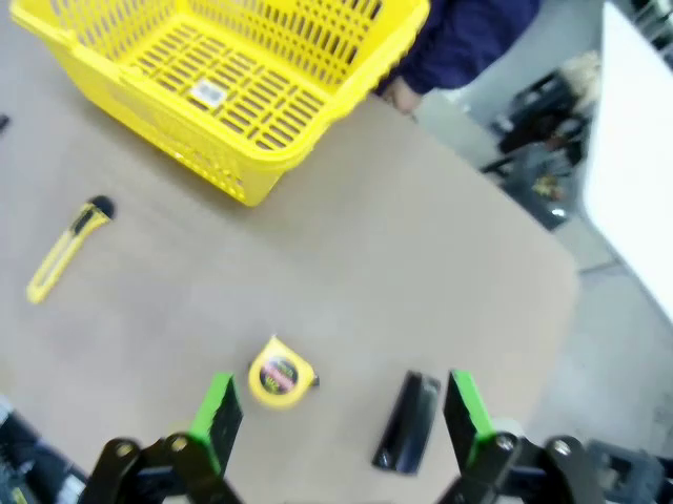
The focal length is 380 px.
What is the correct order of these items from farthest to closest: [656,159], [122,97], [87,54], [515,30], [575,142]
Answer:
[575,142] > [656,159] > [515,30] > [122,97] > [87,54]

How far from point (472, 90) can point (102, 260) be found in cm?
195.7

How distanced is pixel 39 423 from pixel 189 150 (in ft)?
1.116

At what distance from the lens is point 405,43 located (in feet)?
0.909

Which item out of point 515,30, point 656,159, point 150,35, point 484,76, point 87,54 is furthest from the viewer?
point 484,76

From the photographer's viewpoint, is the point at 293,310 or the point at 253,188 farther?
the point at 293,310

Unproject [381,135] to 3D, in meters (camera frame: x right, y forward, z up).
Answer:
(0.057, 0.472, 0.164)

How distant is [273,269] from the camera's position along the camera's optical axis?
0.403m

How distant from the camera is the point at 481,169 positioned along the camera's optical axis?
5.041ft

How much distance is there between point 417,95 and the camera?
0.671 metres

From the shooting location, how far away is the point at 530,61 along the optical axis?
2032 mm

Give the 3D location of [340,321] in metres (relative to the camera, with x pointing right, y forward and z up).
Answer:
(0.003, 0.410, -0.065)

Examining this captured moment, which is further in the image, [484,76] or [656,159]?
[484,76]

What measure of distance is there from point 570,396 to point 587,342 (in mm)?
308

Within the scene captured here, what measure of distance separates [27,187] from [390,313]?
0.466m

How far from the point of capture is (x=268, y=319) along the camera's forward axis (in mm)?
391

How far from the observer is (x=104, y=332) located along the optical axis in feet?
1.124

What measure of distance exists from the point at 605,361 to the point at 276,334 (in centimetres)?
208.7

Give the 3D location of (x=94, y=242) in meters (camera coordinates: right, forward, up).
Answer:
(-0.265, 0.357, 0.022)

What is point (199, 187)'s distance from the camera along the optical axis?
1.312ft

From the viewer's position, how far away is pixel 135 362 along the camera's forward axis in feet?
1.133

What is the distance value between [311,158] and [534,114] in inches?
64.17

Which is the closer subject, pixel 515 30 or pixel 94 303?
pixel 94 303
